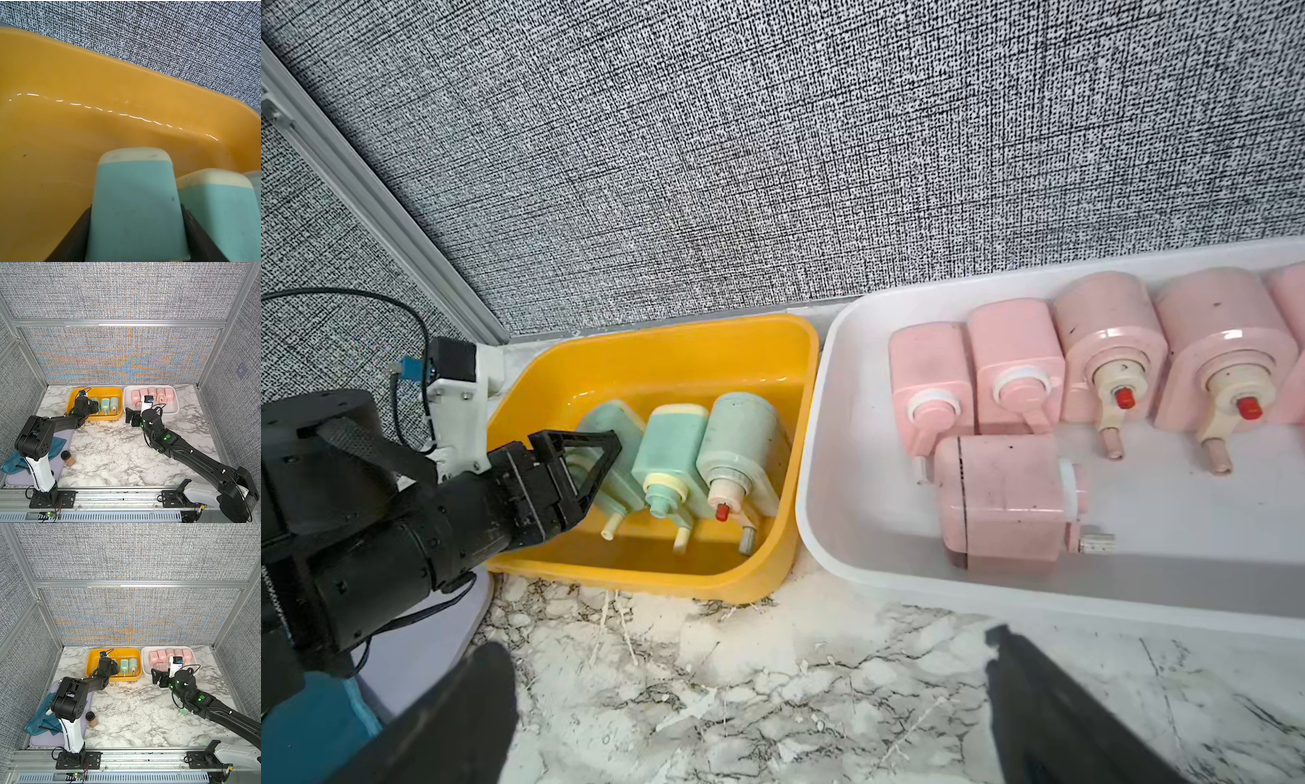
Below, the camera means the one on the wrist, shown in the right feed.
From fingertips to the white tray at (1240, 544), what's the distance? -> Straight-line range from the fingertips to the white tray at (1240, 544): 13.8 inches.
